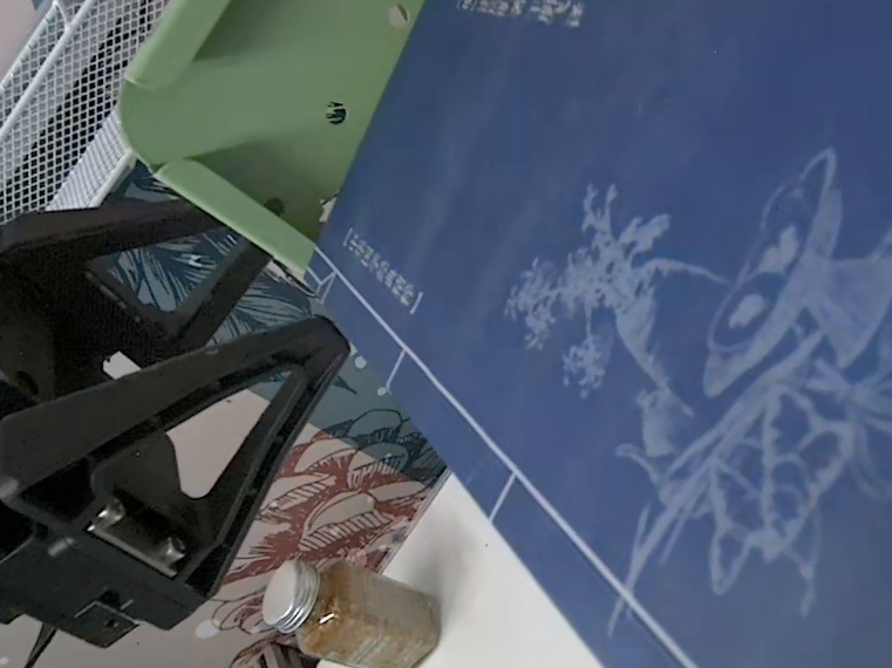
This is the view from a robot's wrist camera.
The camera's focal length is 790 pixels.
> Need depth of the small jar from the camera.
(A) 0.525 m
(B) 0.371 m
A
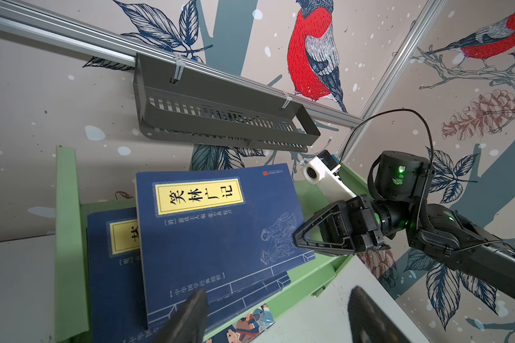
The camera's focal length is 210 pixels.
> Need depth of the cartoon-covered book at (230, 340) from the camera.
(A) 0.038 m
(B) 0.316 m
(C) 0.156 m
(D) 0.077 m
B
